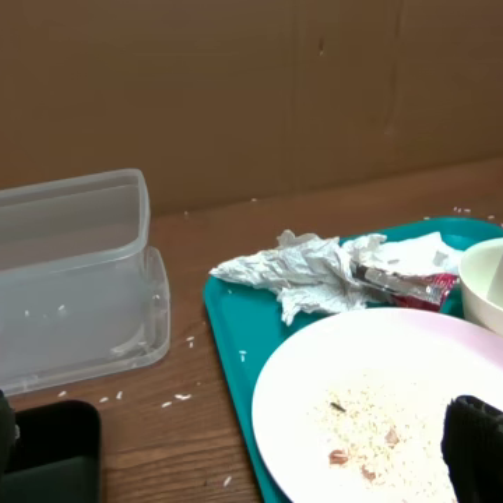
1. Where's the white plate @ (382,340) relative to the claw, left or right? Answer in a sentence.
The lateral correction needed for the white plate @ (382,340) is to the right.
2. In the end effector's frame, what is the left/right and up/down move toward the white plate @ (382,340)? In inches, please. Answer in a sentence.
It's 4.4 in right and 5.1 in down in the gripper's frame.
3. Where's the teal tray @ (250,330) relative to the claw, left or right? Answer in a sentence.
The lateral correction needed for the teal tray @ (250,330) is to the right.
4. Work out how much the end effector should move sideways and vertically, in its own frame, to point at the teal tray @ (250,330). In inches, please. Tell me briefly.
Move the gripper 0.7 in right and 6.0 in down.
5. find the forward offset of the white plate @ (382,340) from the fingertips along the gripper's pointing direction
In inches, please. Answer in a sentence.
In the gripper's forward direction, the gap from the tips to the white plate @ (382,340) measures 7.8 in.
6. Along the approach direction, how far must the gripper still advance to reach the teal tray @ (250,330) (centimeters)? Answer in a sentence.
Along the gripper's pointing direction, the teal tray @ (250,330) lies ahead of the fingertips by 24.0 cm.
